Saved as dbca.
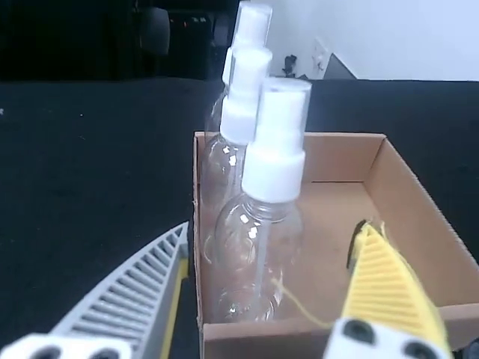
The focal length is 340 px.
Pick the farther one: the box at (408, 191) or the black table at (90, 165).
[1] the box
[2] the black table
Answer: 2
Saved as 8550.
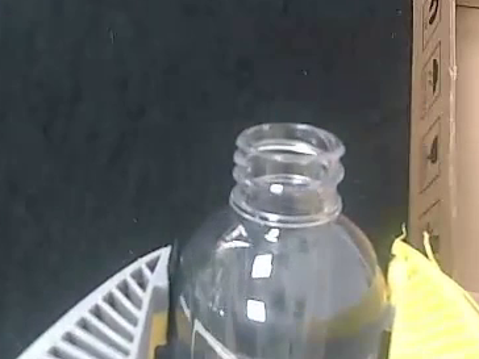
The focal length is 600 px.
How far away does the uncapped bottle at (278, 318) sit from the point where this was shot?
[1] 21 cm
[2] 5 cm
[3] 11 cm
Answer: 3
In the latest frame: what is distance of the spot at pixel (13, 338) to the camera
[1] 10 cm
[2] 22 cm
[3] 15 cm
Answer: 2
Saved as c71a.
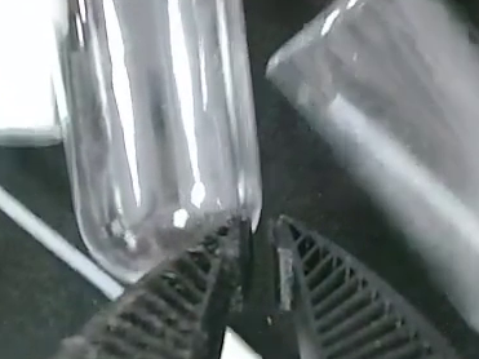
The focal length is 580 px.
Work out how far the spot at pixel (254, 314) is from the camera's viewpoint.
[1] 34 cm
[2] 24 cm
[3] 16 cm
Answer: 3
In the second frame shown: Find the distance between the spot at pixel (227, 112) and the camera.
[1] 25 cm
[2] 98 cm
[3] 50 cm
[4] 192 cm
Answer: 1
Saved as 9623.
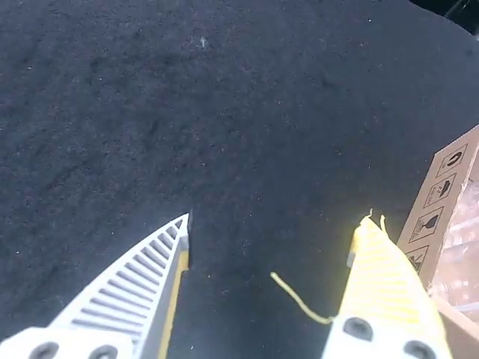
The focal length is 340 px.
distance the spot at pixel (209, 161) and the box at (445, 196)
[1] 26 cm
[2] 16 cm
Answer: 2
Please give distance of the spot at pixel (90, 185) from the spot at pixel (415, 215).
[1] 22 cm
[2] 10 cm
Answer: 1
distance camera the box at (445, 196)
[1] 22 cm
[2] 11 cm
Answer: 1
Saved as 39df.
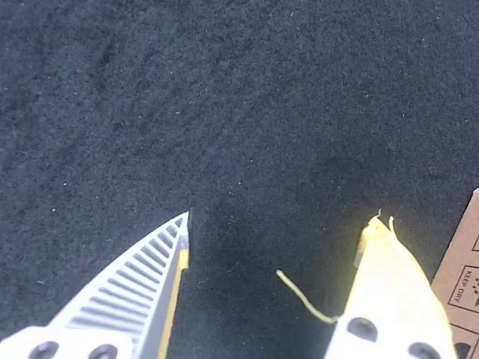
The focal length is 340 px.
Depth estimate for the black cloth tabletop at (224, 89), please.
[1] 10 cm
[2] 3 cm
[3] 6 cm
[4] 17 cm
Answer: 4
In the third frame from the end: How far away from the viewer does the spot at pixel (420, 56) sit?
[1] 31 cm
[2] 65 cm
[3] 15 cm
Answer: 3
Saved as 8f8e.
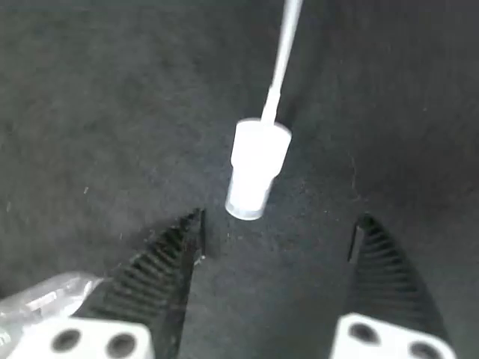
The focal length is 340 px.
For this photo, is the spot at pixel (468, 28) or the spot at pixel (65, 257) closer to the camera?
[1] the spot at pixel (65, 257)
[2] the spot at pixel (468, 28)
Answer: 2
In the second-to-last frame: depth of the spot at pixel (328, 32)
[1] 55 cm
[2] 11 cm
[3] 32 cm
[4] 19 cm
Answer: 4
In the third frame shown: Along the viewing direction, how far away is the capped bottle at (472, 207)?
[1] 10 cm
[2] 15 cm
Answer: 2
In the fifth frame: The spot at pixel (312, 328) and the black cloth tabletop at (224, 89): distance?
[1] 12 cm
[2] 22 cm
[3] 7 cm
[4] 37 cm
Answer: 1
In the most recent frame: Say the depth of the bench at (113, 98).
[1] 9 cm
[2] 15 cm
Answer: 2
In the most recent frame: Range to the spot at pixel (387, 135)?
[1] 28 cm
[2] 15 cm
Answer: 2
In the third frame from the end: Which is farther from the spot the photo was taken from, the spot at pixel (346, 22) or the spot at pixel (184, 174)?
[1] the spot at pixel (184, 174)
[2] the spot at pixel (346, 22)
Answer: 2
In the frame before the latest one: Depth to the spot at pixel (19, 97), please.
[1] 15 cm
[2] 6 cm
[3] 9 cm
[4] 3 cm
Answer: 1
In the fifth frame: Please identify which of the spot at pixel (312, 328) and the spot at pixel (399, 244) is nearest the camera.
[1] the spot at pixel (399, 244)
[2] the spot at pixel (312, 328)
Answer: 1
